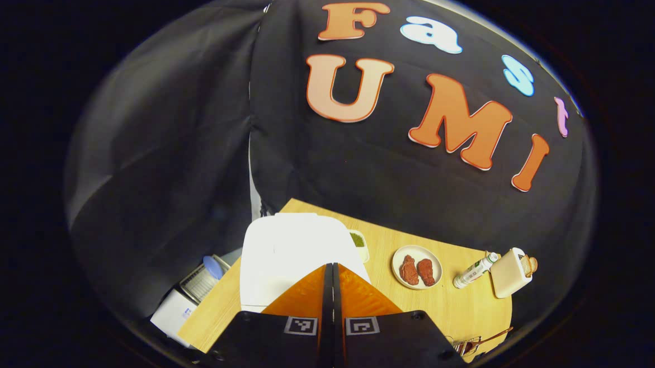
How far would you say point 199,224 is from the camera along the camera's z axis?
2.192 feet

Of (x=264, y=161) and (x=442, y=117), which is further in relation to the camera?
(x=264, y=161)

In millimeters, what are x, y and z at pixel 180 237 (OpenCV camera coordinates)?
(-645, 250, 549)

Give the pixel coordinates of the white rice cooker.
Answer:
(294, 249)

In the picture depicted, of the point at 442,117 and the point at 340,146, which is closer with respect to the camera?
the point at 442,117

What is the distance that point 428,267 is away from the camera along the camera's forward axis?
1.570 feet

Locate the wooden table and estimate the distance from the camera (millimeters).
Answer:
[453,307], 326 millimeters

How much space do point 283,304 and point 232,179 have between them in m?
0.91

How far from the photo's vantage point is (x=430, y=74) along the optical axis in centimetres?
41.2

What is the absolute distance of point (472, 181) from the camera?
0.50 metres

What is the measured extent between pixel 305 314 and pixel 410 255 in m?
0.60

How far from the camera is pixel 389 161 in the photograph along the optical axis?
0.63 metres

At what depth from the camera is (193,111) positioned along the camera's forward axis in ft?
1.54

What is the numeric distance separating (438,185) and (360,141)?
35.4 cm

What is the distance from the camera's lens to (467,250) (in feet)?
1.90

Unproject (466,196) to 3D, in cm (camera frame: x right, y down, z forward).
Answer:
(53.3, 4.5, 53.6)

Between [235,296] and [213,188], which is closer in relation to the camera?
[235,296]

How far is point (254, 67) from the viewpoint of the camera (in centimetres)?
62.8

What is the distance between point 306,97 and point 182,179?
2.074 feet
